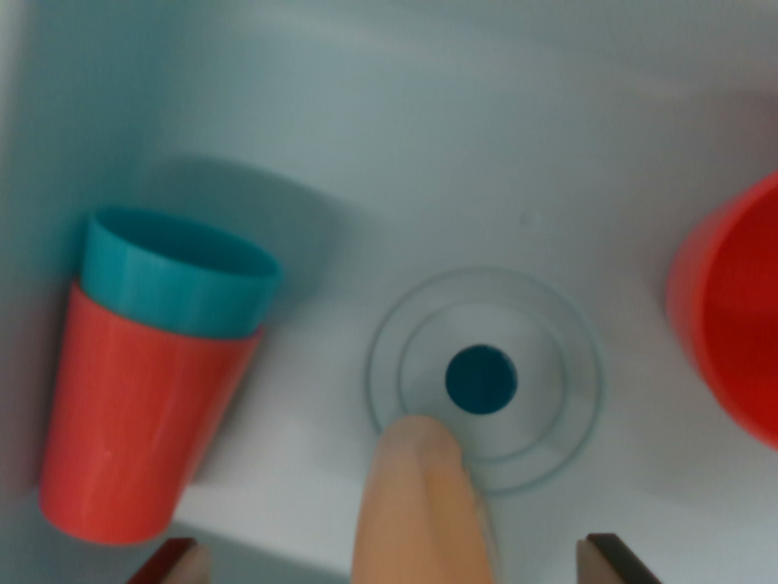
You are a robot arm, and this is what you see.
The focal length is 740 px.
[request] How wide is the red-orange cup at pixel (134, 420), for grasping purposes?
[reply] Probably around 3.4 centimeters.
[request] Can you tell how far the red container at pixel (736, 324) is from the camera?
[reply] The camera is 17.7 centimeters from the red container at pixel (736, 324).
